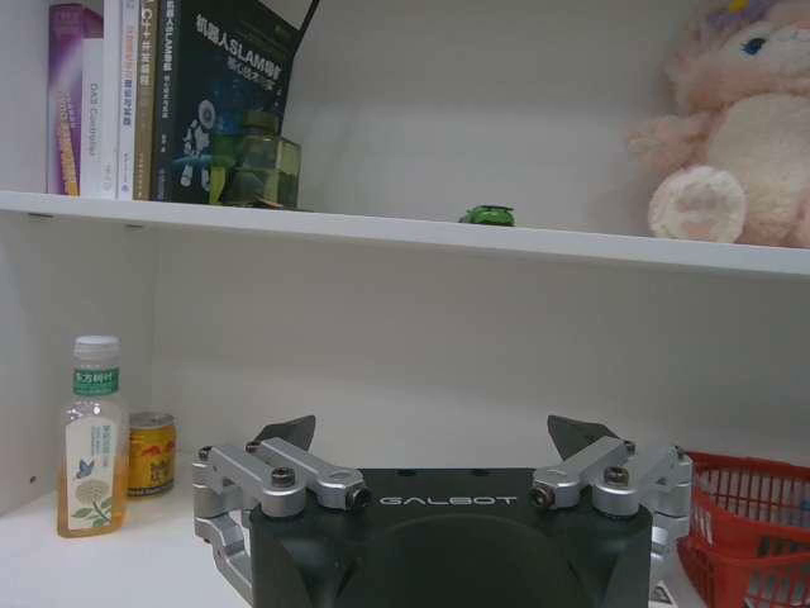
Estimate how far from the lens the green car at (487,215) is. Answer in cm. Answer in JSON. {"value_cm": 44.3}
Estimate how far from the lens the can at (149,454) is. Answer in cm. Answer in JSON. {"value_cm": 58.9}
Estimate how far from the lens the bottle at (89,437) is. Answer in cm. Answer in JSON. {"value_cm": 49.3}
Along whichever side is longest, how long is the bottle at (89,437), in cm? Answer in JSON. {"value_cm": 20.3}
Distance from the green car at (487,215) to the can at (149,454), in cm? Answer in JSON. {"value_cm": 47.8}
